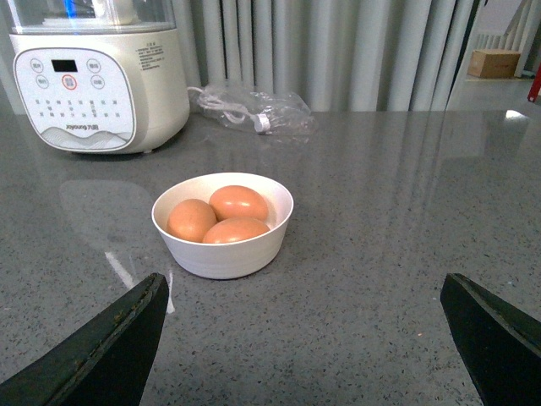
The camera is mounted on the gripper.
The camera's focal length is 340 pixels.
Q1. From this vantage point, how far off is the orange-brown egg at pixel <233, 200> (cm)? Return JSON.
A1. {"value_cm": 30.2}

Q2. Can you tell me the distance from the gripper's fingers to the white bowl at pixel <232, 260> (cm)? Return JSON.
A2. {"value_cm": 15.2}

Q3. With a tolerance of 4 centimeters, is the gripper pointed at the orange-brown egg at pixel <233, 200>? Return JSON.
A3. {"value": false}

